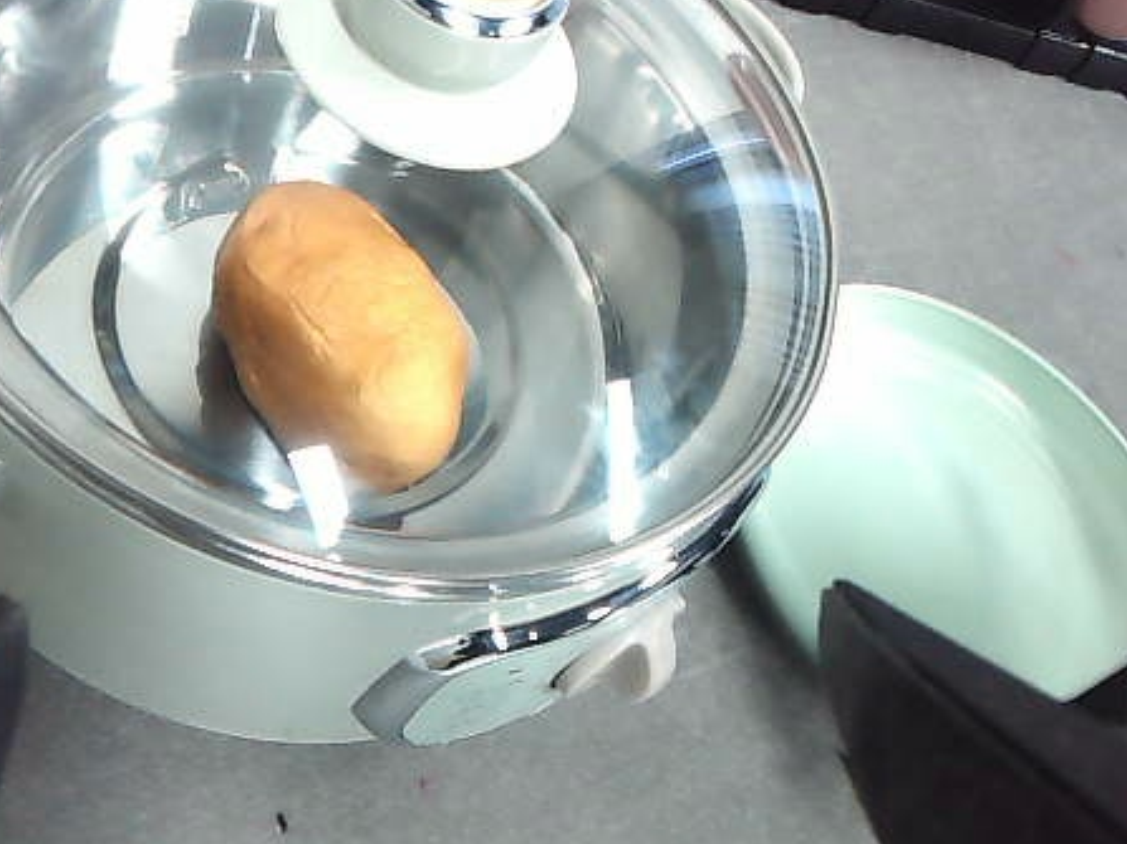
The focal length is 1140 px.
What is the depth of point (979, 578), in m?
0.449
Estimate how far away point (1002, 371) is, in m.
0.506
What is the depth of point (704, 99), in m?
0.342
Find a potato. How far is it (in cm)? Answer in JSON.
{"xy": [339, 321], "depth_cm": 29.6}
